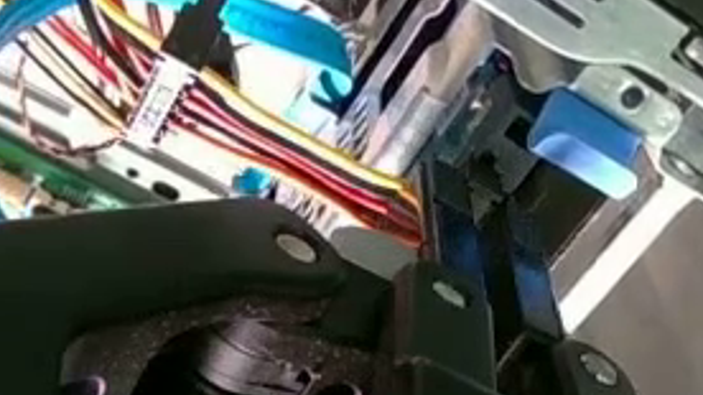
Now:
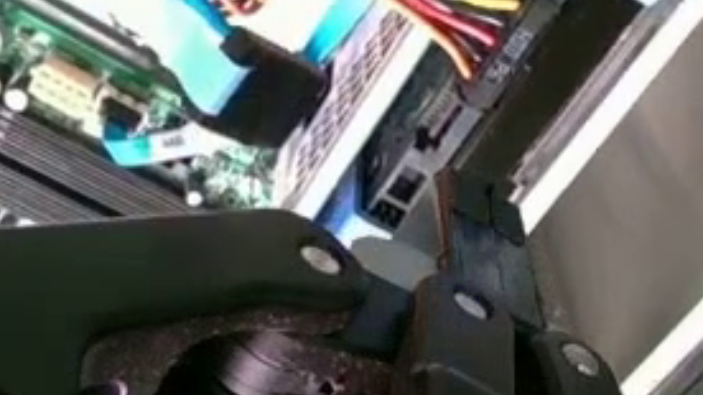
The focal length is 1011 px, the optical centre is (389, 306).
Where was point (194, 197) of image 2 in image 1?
hidden
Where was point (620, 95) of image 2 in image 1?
[588, 287]
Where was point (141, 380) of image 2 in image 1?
on the gripper
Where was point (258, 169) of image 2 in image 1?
hidden
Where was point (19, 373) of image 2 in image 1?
on the gripper
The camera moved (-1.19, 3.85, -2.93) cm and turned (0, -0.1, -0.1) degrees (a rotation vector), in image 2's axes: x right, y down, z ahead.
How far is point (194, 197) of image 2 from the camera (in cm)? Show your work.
Match in image 1: hidden, so can't triangulate
Depth ≈ 35.3 cm
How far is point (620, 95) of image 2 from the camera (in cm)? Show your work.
Match in image 1: (588, 287)
Lens distortion: small
Without the rotation = (588, 287) rotated by (0, 0.1, 0.1) degrees = (590, 287)
Parallax in y = 287 − 95 = 192 px
Pixels from centre = 287 − 306 = -19 px
Depth = (focal length × move down − pixels from centre × move ahead) / parallax = (1011 × 3.85 − (-19) × (-2.93)) / 192 = (3892.35 − 55.67) / 192 = 3836.68 / 192 = 20.0 cm
